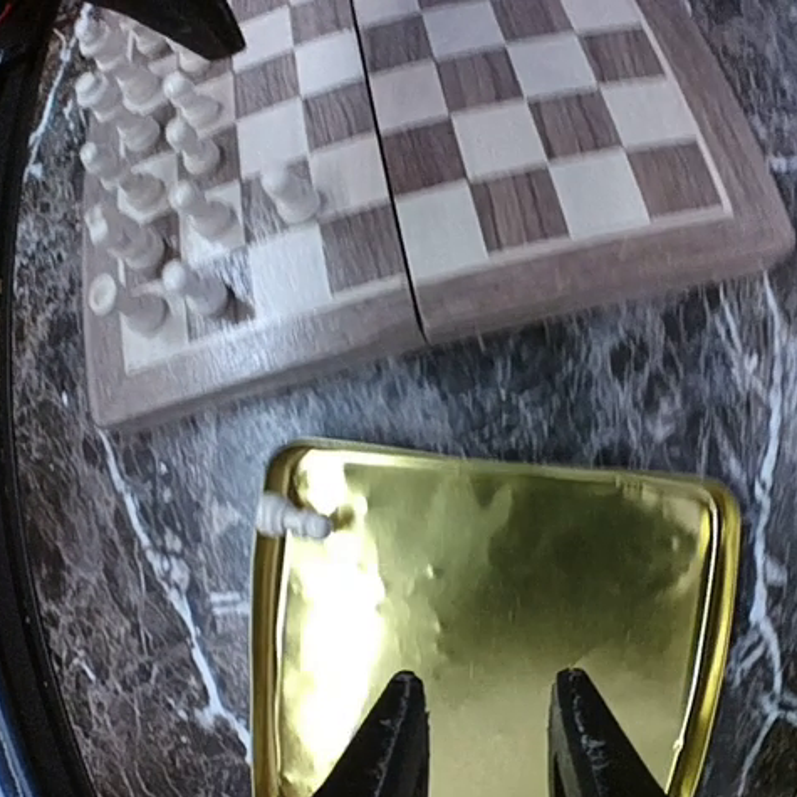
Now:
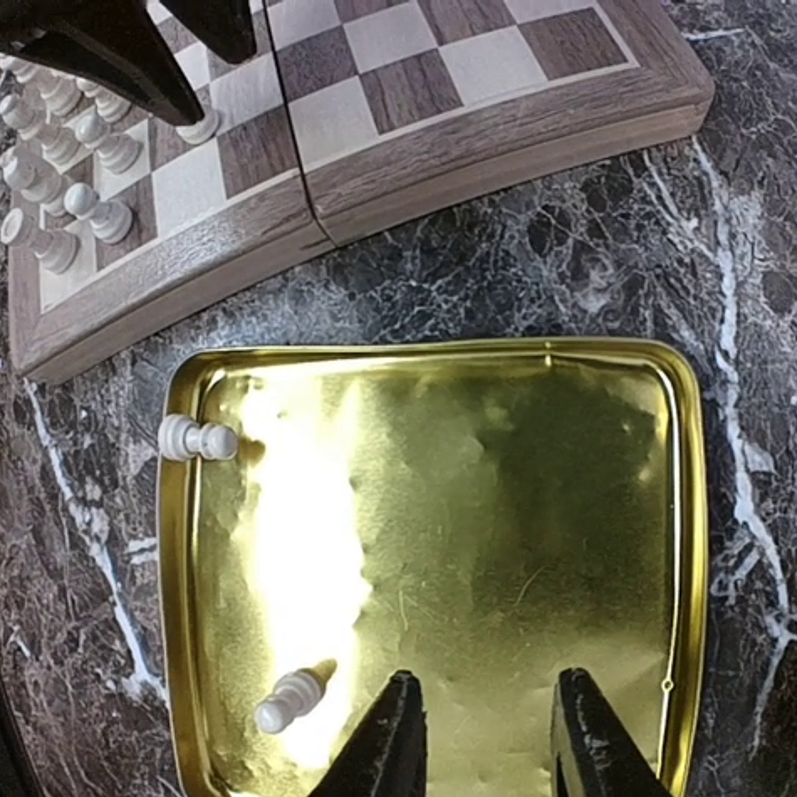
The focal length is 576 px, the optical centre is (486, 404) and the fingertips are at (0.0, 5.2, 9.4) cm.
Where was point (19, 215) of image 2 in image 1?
[110, 284]
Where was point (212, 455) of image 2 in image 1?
[307, 535]
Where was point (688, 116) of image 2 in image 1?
[765, 260]
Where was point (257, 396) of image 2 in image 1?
[352, 485]
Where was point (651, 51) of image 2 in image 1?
[745, 196]
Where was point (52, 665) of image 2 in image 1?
[120, 690]
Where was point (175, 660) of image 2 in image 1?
[259, 701]
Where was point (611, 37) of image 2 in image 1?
[711, 179]
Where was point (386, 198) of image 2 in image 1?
[489, 318]
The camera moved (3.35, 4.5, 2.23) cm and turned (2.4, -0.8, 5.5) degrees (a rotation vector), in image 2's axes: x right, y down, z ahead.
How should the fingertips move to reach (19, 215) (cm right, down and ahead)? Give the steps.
Same point in image 1: (110, 284)
Lens distortion: too large to triangulate
Depth ≈ 15.0 cm
Right of the camera ≈ -16.6 cm
Down from the camera ≈ -6.7 cm
From the fingertips = (right, down, depth) − fingertips = (-16.6, -6.7, 15.0) − (0.0, 5.2, 9.4) = (-16.6, -11.9, 5.6) cm
Between the fingers? no
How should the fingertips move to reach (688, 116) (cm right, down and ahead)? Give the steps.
Same point in image 1: (765, 260)
Lens distortion: too large to triangulate
Depth ≈ 17.7 cm
Right of the camera ≈ 7.1 cm
Down from the camera ≈ -10.1 cm
From the fingertips = (right, down, depth) − fingertips = (7.1, -10.1, 17.7) − (0.0, 5.2, 9.4) = (7.1, -15.3, 8.3) cm
Between the fingers? no
